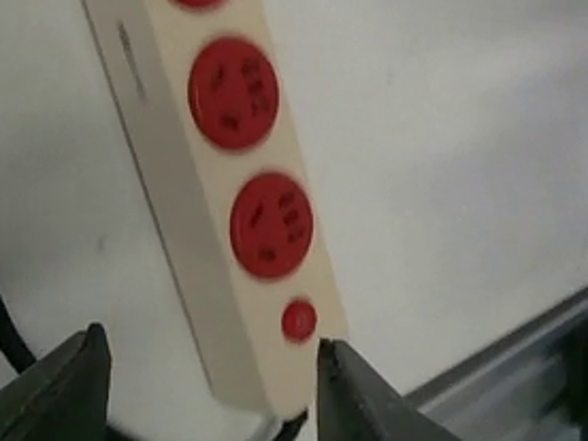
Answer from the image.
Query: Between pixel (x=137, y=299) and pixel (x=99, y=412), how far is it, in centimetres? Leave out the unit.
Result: 14.4
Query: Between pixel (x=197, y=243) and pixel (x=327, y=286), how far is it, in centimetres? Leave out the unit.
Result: 5.4
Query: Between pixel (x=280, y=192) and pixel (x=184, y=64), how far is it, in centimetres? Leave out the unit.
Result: 5.4
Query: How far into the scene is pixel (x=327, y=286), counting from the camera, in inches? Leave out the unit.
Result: 11.7
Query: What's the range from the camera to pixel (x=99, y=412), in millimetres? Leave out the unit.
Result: 137
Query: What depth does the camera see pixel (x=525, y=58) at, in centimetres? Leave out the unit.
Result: 41.1
